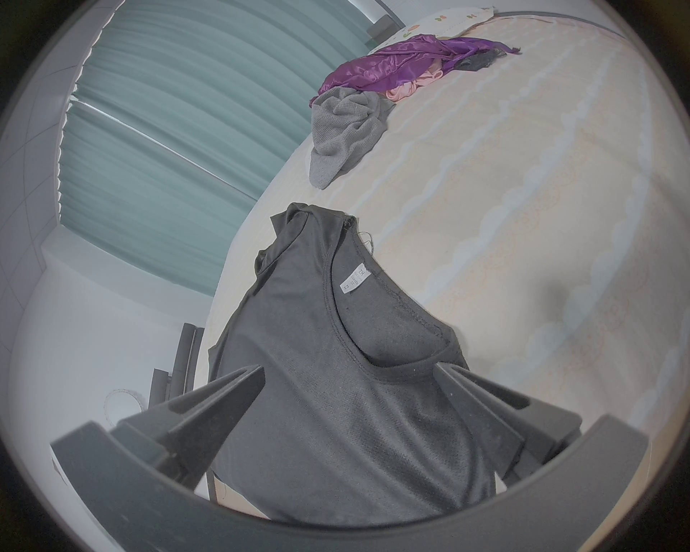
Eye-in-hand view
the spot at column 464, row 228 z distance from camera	124 mm
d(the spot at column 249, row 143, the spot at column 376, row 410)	1710 mm
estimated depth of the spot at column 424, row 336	116 mm
